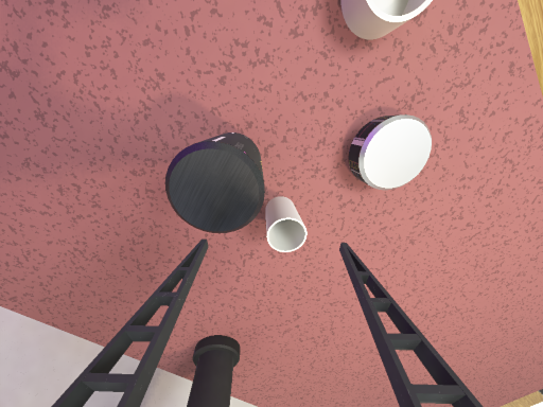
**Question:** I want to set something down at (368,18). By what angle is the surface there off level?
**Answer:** around 89 deg

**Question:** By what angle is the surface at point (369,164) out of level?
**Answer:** around 2 deg

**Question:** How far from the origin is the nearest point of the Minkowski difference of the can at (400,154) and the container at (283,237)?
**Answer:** around 8.7 centimetres

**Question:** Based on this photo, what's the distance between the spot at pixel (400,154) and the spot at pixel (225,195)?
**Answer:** around 20.3 centimetres

